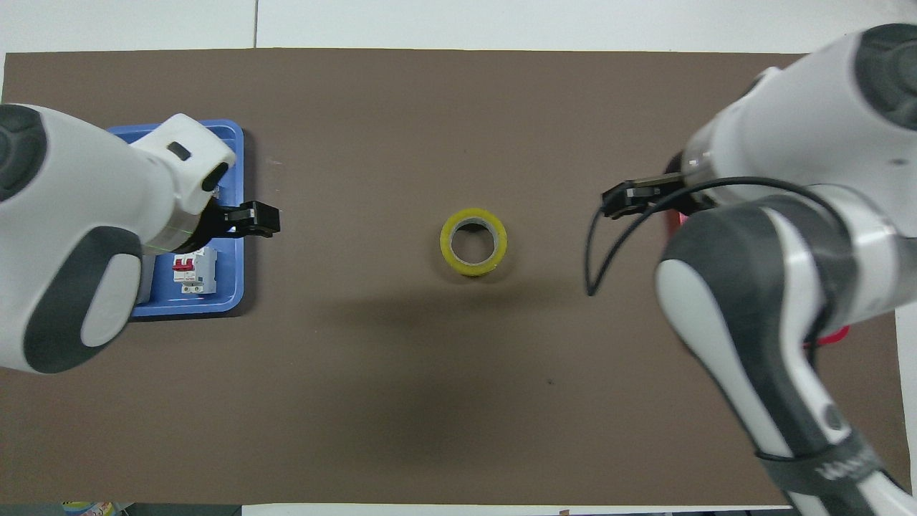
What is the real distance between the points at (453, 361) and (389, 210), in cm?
28.7
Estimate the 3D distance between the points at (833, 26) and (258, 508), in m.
1.335
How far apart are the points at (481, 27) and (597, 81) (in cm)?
23.6
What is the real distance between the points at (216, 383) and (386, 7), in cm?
73.6
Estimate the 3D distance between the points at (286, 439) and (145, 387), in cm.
25.7
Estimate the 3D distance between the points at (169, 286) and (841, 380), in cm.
116.4
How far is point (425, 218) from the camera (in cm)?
86.5
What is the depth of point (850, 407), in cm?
82.8
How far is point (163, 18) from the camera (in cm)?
91.2
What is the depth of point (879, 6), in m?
0.911
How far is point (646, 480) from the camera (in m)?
0.817
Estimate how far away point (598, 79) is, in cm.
88.8
